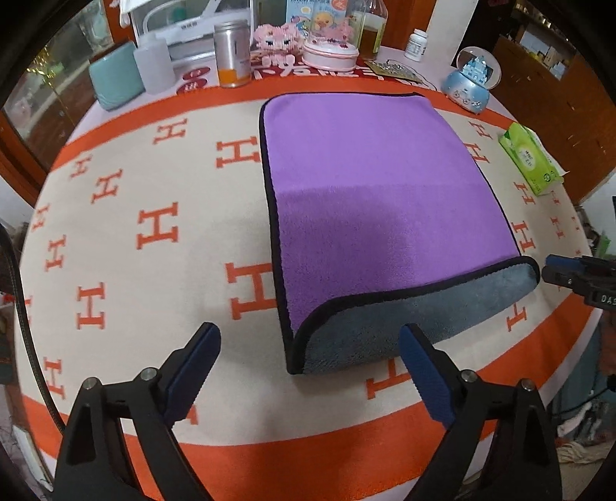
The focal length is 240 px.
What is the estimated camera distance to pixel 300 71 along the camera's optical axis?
31.2cm

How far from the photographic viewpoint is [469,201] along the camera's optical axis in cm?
22.4

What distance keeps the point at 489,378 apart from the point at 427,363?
6.59 inches

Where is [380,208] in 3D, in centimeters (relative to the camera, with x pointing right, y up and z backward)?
(6.8, 4.8, -20.5)

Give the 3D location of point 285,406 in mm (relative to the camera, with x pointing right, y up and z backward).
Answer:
(-15, -103, -145)

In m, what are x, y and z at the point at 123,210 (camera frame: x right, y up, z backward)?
(-0.193, 0.053, -0.191)

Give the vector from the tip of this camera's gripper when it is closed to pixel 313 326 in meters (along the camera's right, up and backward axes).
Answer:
(0.005, -0.007, -0.018)

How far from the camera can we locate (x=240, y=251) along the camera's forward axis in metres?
0.185

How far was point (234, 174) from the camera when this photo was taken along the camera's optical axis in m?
0.213

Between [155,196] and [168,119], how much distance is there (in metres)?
0.148

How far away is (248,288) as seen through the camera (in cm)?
17.5

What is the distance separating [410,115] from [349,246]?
0.244 meters

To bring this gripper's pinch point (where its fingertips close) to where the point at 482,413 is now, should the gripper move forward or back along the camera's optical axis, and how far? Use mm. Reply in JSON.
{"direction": "back", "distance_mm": 85}

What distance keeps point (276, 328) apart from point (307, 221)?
0.088 meters

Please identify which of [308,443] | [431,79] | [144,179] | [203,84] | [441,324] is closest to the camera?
[308,443]

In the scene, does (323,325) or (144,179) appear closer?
(323,325)

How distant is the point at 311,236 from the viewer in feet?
0.621

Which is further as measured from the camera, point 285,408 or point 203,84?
point 203,84

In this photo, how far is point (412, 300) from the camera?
16.5cm

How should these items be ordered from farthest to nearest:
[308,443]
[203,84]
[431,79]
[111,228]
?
[431,79] → [203,84] → [111,228] → [308,443]

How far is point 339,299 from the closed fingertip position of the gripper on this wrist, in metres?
0.037

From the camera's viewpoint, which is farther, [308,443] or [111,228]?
[111,228]

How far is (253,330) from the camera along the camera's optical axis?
164mm

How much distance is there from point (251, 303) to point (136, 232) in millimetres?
136

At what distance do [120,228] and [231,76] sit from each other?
26.5 centimetres

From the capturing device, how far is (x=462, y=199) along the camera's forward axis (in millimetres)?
223

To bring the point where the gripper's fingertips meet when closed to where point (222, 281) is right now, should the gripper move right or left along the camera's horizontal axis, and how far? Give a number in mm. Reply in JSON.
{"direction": "left", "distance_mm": 64}
